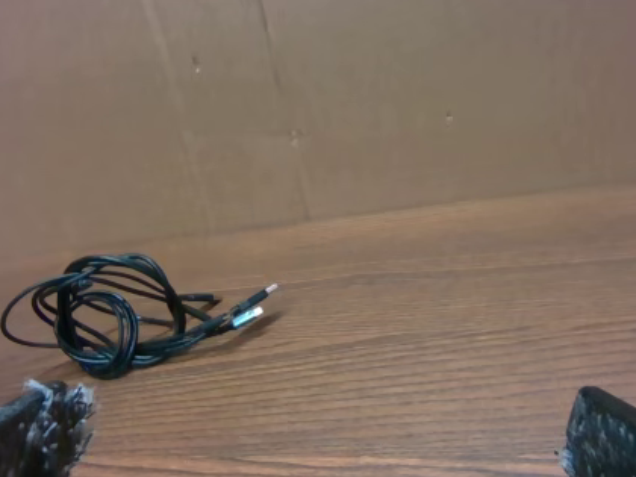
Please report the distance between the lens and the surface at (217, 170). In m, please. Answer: about 0.659 meters
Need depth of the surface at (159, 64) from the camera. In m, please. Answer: about 0.611 meters
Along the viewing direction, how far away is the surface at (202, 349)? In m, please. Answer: about 0.452 meters
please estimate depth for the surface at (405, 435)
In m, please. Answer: about 0.316 meters
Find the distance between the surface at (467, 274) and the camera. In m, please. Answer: about 0.461 meters
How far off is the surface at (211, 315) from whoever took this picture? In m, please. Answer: about 0.503 meters
